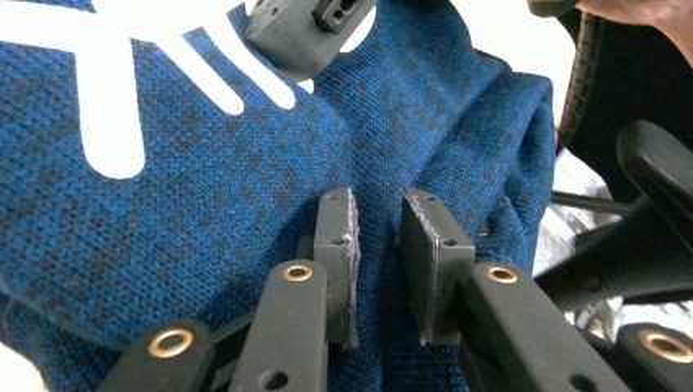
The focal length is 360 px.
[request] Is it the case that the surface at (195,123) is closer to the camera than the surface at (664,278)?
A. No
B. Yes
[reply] B.
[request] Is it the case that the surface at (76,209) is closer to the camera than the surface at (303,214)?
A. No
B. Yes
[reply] B.
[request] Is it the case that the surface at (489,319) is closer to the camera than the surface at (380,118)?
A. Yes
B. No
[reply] A.
